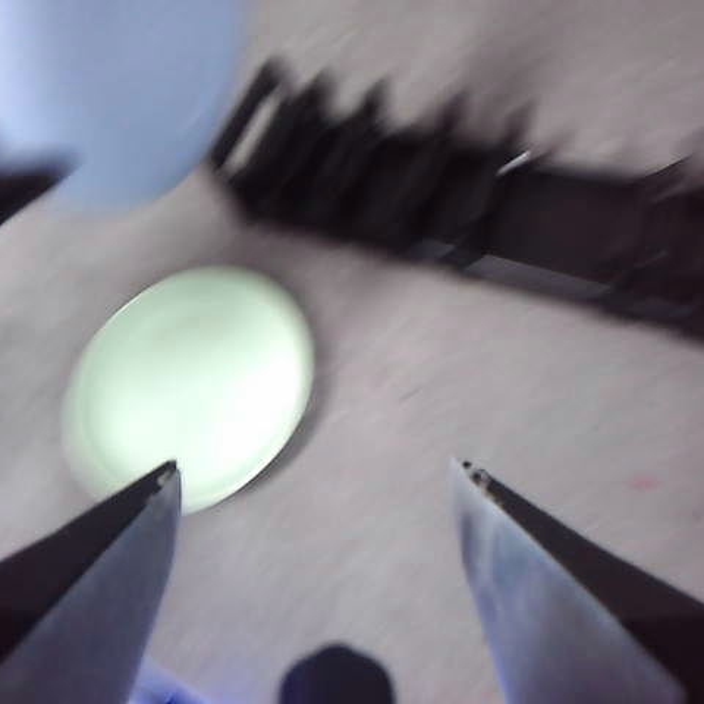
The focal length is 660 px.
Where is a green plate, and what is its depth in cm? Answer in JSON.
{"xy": [192, 382], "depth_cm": 53.5}
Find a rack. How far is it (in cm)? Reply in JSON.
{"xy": [508, 206], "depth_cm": 51.3}
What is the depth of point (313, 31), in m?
0.67
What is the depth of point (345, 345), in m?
0.51
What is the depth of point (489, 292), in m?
0.50
